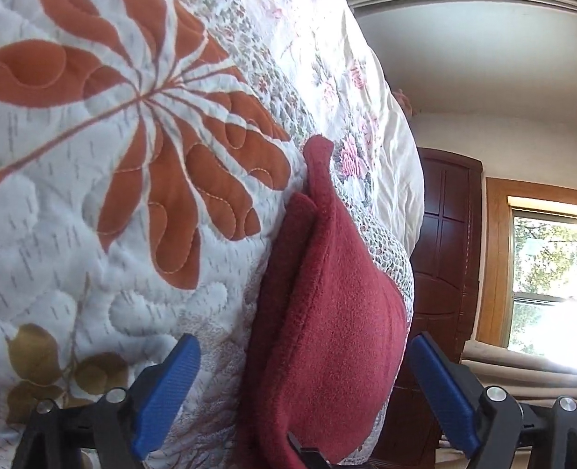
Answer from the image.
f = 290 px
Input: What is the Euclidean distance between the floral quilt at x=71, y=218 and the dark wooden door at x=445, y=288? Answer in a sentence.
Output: The distance from the floral quilt at x=71, y=218 to the dark wooden door at x=445, y=288 is 1493 mm.
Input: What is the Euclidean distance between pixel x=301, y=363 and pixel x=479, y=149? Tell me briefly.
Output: The distance from pixel x=301, y=363 to pixel x=479, y=149 is 2042 mm.
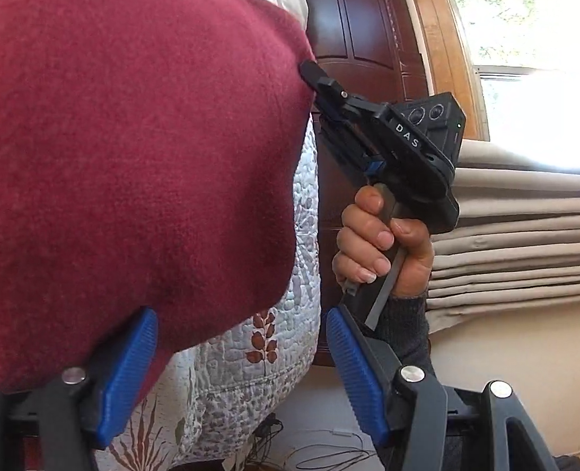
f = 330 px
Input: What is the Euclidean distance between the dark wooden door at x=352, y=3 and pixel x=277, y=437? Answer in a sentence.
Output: The distance from the dark wooden door at x=352, y=3 to pixel x=277, y=437 is 1826 mm.
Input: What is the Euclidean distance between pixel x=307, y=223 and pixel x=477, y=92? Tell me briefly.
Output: The distance from pixel x=307, y=223 to pixel x=477, y=92 is 951 mm.
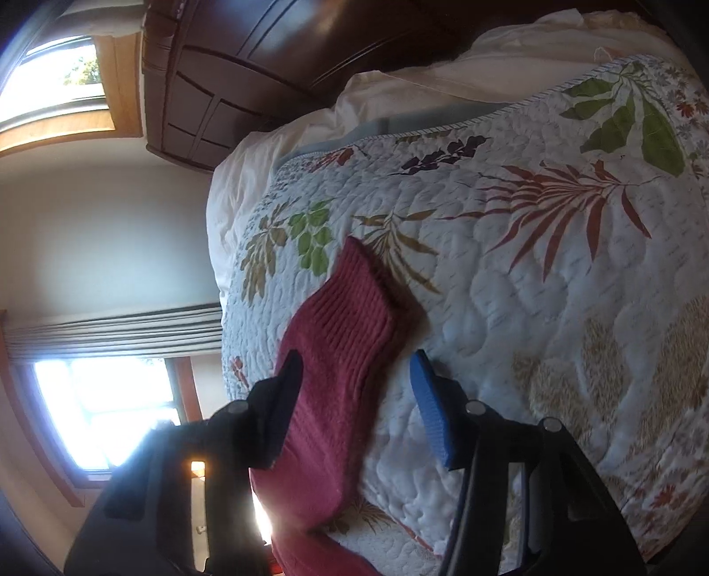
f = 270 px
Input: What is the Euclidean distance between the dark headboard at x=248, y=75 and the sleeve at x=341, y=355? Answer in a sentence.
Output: The distance from the dark headboard at x=248, y=75 to the sleeve at x=341, y=355 is 619 mm.
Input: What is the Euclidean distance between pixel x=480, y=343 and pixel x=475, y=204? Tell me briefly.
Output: The distance from pixel x=480, y=343 to pixel x=475, y=204 is 71 mm.
